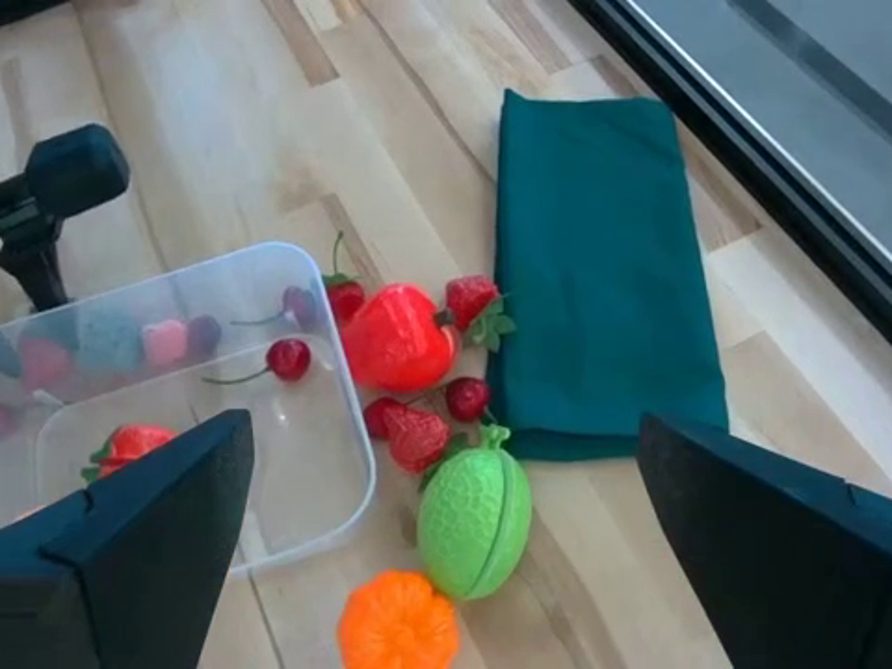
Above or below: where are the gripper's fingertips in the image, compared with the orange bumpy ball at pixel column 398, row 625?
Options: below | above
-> above
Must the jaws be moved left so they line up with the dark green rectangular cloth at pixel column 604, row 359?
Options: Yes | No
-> No
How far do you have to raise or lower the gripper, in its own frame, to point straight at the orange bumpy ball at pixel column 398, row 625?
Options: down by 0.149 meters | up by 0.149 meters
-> down by 0.149 meters
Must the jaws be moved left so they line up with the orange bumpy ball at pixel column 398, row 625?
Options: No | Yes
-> Yes
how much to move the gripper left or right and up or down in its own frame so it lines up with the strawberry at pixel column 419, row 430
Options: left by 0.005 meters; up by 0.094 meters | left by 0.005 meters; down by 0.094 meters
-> left by 0.005 meters; down by 0.094 meters
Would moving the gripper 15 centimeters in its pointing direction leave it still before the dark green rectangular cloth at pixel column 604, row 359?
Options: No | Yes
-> Yes
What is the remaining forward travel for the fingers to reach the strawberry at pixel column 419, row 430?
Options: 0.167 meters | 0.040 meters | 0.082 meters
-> 0.167 meters
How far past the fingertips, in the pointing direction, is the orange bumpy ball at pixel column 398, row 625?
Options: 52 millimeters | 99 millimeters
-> 99 millimeters
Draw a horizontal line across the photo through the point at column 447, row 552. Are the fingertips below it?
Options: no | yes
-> no
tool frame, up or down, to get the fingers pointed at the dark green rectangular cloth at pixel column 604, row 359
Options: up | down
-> down
